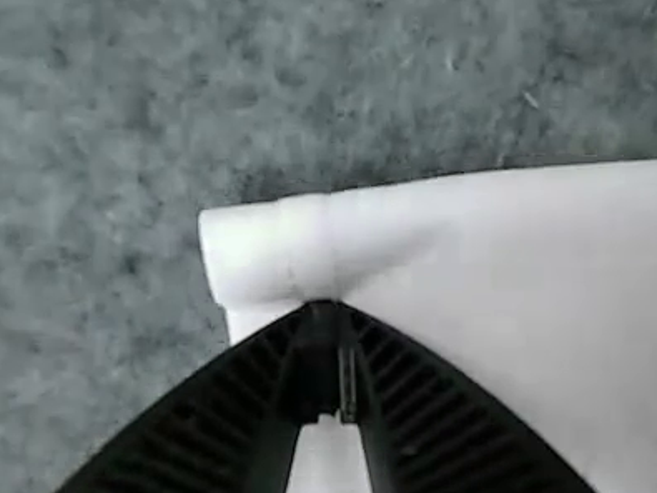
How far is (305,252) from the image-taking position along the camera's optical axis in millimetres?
131

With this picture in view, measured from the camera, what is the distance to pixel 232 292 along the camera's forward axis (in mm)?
137

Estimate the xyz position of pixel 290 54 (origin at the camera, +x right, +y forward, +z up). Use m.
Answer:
(-0.007, 0.130, 0.033)

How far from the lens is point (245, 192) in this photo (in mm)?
137

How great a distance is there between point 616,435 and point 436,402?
0.166 ft

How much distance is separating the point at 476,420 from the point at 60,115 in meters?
0.087

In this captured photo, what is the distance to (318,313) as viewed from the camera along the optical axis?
127mm

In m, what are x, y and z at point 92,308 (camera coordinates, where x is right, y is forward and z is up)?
(-0.043, 0.143, -0.011)

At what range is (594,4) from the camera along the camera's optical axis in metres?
0.126

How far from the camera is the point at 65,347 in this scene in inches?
5.70

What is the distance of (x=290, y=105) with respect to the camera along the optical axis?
13.3cm

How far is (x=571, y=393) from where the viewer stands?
0.445ft

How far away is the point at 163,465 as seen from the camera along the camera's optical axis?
0.095 meters

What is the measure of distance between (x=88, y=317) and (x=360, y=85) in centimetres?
6.5

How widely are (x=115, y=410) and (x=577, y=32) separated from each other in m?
0.109

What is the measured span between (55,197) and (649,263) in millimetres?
105

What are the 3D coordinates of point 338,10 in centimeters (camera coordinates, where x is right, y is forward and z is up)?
(0.2, 12.8, 4.0)

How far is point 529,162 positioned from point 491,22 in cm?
2.6
